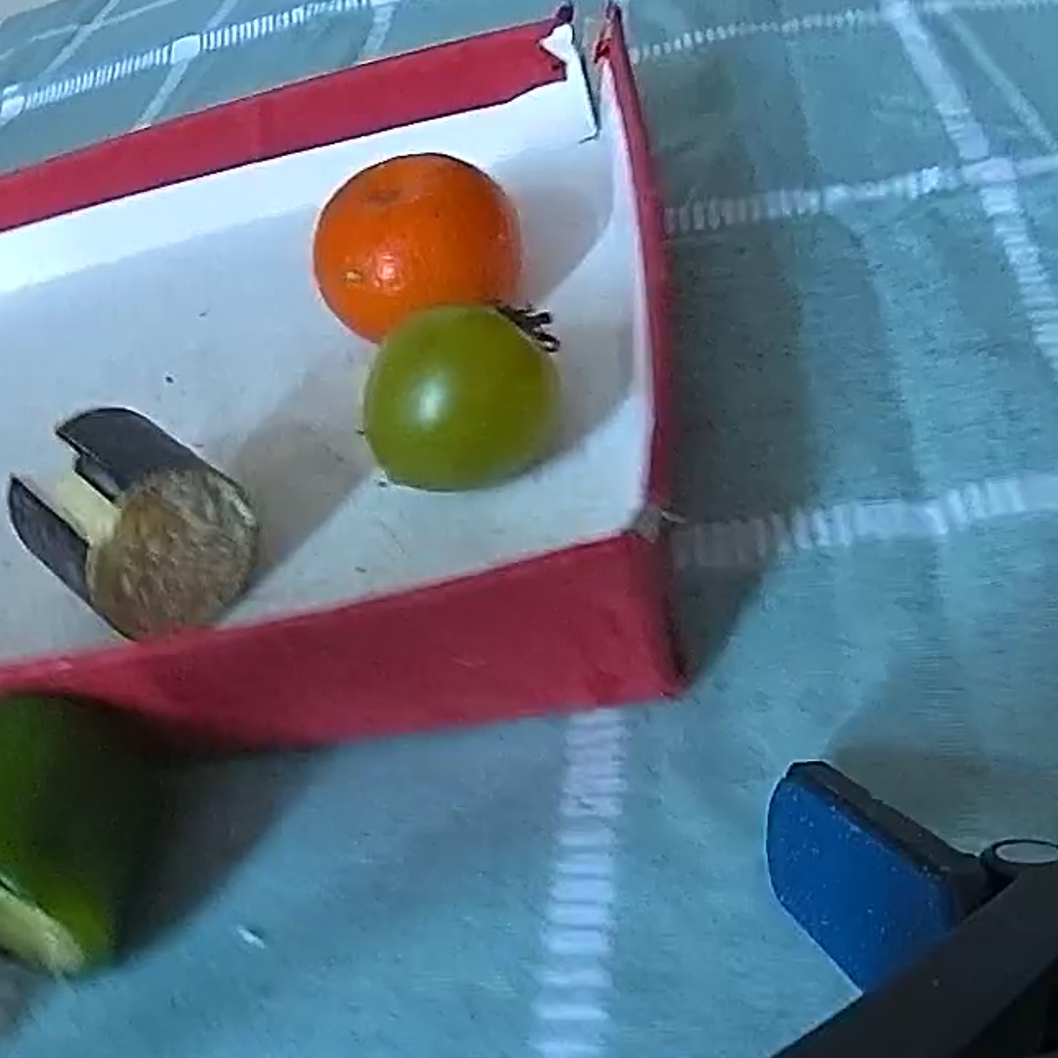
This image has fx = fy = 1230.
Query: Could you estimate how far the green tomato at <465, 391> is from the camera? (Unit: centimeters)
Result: 20.3 cm
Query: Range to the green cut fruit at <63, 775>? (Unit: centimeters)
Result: 16.6 cm
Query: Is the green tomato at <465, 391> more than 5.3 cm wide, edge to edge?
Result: no
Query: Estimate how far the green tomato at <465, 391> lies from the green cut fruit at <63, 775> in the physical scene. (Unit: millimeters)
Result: 90 mm
